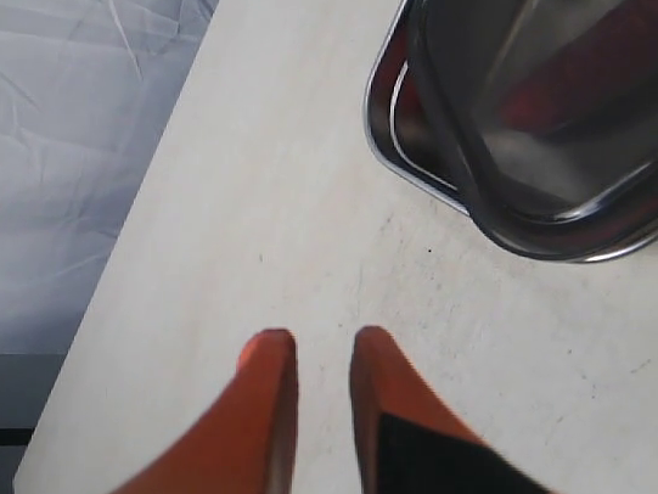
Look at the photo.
The surface at (76, 168) lies at a distance from the surface at (397, 276) of about 17 inches.
The surface at (580, 421) sits 9 inches from the camera.
The surface at (397, 276) appears at a camera distance of 13 inches.
